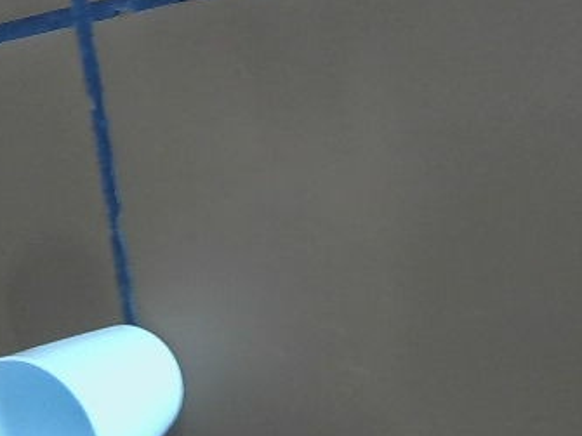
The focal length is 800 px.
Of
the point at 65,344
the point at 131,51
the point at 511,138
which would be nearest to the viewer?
the point at 511,138

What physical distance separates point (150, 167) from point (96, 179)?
0.03 m

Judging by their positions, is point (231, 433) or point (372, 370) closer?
point (372, 370)

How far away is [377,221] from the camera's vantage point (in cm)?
35.0

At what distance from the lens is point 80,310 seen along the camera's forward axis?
0.41 meters

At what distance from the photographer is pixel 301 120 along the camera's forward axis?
0.35 meters

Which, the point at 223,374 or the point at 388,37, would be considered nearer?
the point at 388,37

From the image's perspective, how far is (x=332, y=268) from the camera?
36.1cm

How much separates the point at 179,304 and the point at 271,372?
5.5cm

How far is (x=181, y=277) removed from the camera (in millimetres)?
390

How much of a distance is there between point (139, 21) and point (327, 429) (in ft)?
0.69

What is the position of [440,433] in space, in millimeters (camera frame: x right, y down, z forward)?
(64, 92, 355)

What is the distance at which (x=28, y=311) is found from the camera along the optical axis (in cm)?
42.7

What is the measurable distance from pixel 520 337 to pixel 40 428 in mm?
220

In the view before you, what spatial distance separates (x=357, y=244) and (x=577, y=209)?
0.09m

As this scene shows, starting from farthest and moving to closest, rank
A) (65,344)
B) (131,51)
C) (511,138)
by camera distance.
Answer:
(131,51) > (65,344) > (511,138)

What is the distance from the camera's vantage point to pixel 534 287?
331mm

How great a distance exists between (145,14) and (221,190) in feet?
0.30

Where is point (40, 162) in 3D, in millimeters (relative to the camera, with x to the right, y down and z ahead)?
(-128, -29, 410)

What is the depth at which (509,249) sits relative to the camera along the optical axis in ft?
1.09

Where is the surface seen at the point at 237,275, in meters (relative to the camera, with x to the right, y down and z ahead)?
(-0.025, 0.027, 0.379)

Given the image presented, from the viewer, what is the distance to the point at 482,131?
32.8cm

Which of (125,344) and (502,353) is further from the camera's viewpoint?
(125,344)
